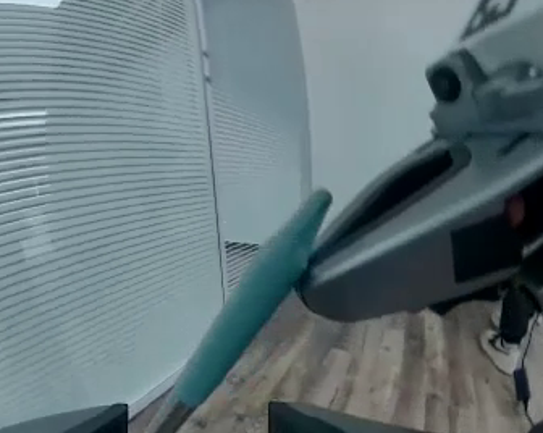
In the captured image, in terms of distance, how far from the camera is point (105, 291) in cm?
53.6

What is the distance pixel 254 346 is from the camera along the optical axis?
3.228 feet

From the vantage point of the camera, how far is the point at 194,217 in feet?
2.814

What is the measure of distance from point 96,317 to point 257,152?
1023 mm

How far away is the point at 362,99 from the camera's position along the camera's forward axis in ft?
6.102

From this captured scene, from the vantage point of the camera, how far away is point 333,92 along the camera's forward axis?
74.50 inches

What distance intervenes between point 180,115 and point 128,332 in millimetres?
736

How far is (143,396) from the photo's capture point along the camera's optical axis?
0.591 metres

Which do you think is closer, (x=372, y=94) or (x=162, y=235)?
(x=162, y=235)

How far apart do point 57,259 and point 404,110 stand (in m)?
2.190

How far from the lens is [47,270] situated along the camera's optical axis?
1.328ft

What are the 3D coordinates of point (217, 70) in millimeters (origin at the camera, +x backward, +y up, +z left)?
(-977, 611, 190)

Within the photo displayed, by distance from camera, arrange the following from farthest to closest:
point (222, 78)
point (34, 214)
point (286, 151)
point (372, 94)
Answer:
point (372, 94) → point (286, 151) → point (222, 78) → point (34, 214)

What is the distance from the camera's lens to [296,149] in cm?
168.7

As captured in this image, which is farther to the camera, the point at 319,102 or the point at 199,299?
the point at 319,102

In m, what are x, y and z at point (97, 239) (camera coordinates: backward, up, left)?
(-0.530, -0.040, 0.443)

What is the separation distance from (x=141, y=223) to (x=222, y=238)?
0.390 meters

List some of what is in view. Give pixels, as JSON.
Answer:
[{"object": "handle", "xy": [239, 320]}]
